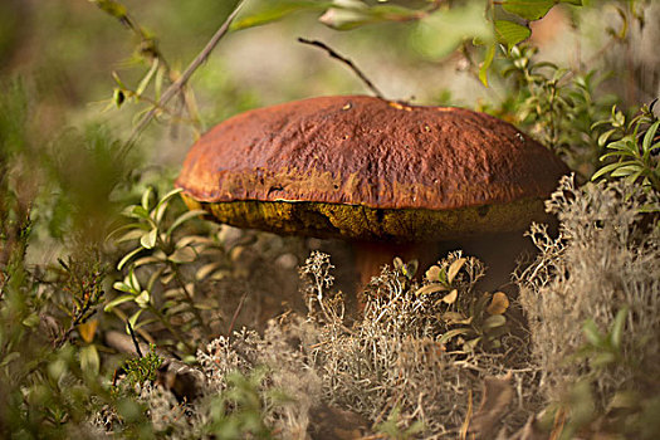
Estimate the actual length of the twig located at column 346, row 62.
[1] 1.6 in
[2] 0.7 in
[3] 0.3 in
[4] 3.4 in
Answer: [1] 1.6 in
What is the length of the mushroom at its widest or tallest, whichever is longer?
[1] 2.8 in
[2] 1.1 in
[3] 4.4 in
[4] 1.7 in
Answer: [3] 4.4 in
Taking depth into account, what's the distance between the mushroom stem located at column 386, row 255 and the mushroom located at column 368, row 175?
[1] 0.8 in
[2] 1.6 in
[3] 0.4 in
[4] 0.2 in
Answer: [2] 1.6 in
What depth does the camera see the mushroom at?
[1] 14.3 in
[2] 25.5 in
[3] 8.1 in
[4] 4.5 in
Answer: [3] 8.1 in
